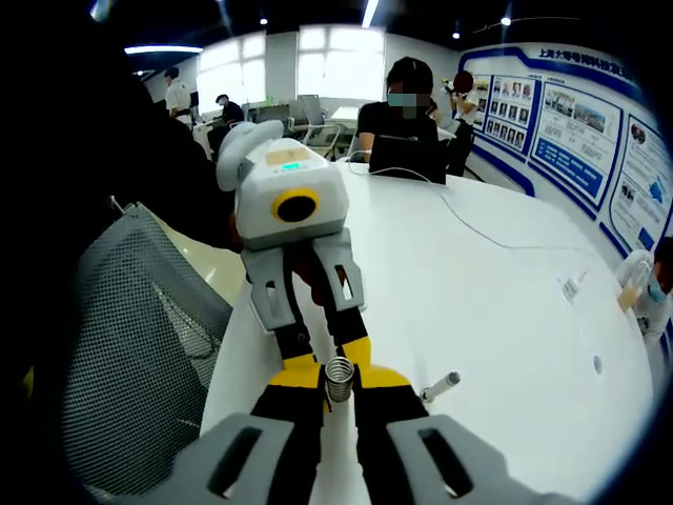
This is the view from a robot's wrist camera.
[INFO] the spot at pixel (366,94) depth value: 137 inches
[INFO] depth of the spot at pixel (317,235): 6 inches
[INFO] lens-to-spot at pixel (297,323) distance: 6 inches
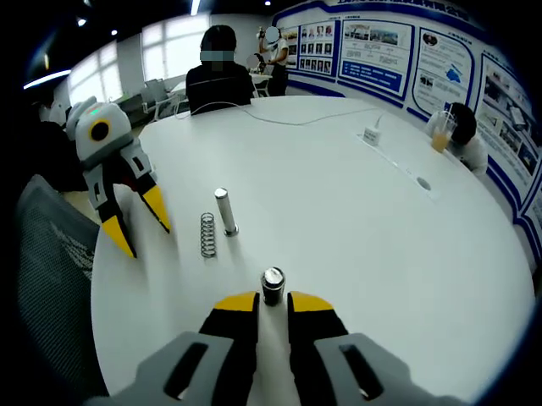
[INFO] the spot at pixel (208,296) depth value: 6 inches
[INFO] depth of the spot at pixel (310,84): 109 inches
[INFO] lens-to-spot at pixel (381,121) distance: 22 inches
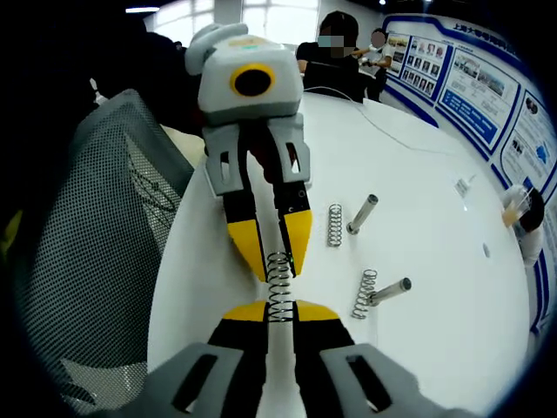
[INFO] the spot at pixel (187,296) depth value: 6 inches
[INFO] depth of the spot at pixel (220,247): 7 inches
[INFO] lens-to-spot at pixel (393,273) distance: 7 inches
